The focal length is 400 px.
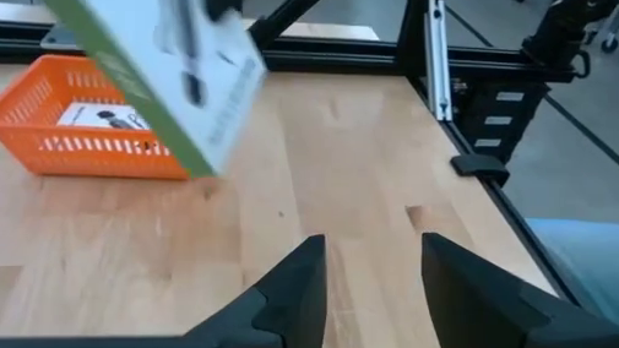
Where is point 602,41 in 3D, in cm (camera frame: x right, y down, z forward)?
(259.3, -118.0, 333.0)

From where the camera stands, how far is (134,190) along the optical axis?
1.094 ft

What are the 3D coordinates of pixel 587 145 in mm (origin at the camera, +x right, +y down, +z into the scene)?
(1552, -162, 2104)

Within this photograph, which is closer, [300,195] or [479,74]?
[300,195]

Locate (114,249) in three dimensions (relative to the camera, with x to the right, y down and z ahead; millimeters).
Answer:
(-137, 53, 287)

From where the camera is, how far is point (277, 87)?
0.490 metres

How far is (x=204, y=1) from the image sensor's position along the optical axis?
18.6 cm

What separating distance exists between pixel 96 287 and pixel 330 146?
0.238 meters

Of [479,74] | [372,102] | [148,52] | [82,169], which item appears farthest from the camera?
[479,74]

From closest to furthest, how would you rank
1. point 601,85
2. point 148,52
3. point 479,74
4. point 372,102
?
point 148,52 < point 372,102 < point 479,74 < point 601,85

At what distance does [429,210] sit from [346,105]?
18.1 cm

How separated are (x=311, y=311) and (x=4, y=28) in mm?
596

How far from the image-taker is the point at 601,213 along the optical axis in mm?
1669

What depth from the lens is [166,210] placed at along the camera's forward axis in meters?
0.320

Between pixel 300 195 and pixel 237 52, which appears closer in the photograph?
pixel 237 52

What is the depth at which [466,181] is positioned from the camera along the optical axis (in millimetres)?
384

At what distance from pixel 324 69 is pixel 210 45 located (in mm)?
359

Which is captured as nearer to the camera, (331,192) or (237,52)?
(237,52)

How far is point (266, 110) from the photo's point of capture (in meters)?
0.448

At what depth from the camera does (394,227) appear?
328 mm

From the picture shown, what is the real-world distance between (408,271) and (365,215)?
0.063 meters

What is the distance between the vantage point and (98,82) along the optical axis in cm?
38.6

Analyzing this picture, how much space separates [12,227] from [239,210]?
6.27 inches
